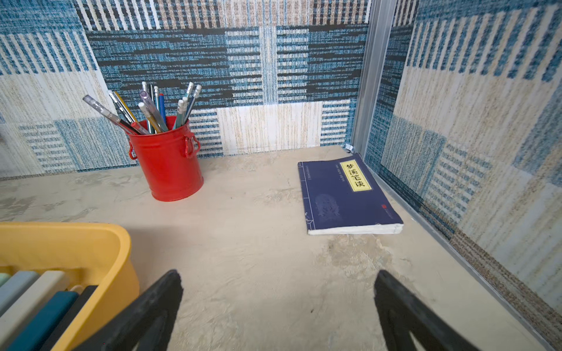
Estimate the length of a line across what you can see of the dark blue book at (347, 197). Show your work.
Physical span ≈ 13.0 cm
Opposite edges: (304, 204), (382, 192)
Span in pixels = √((382 − 304)² + (204 − 192)²) = 79 px
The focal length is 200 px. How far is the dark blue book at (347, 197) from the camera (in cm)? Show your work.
Distance from the camera = focal length × physical span / span in pixels = 200 × 13.0 / 79 = 32.9 cm
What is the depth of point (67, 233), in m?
0.202
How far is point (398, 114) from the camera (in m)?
0.396
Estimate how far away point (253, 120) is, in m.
0.480
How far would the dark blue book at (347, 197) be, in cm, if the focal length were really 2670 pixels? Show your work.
Distance from the camera = focal length × physical span / span in pixels = 2670 × 13.0 / 79 = 439.4 cm
